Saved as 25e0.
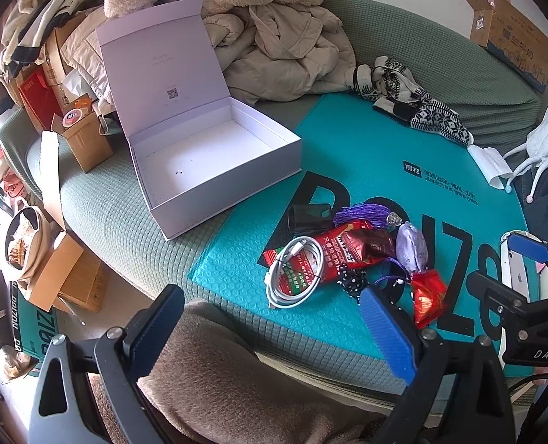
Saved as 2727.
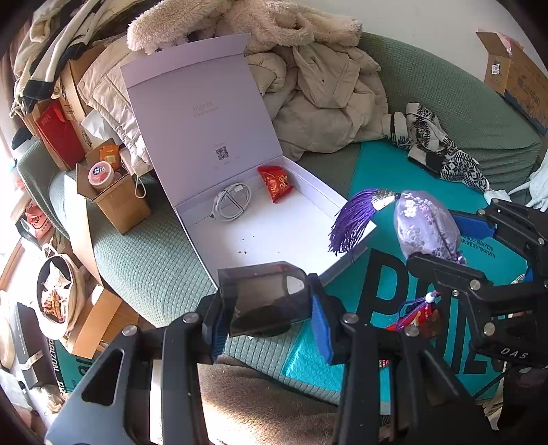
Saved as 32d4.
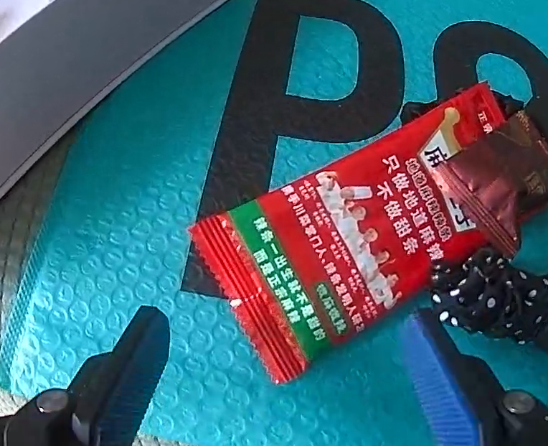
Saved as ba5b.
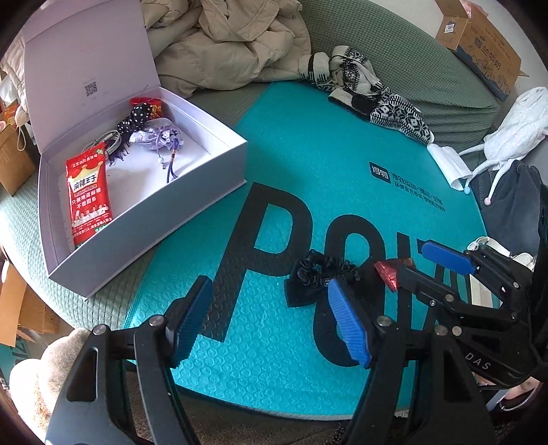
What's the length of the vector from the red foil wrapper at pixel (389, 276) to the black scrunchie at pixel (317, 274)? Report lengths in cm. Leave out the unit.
10.6
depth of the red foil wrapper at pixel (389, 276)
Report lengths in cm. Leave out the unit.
23.8
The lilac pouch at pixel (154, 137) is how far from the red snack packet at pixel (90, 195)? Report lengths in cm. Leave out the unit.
13.0
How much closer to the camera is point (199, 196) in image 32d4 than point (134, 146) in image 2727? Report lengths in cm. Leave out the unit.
17.6
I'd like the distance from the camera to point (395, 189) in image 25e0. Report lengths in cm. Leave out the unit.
40.0
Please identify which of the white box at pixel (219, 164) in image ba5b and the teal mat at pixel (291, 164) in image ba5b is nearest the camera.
white box
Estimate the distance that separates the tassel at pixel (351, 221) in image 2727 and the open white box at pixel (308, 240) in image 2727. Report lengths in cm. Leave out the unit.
22.5
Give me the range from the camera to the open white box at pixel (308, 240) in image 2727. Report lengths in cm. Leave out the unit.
39.7
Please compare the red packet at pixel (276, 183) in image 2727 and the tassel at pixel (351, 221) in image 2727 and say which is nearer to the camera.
tassel
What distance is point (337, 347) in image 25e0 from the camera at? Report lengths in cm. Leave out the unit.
24.6
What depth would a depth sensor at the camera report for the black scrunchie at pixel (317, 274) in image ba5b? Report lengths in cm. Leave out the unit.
21.9
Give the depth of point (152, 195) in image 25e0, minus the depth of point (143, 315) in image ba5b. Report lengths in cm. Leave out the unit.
20.8
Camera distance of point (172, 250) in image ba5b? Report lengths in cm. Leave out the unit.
22.0
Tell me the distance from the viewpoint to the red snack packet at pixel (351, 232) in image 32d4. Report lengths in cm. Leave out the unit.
17.3
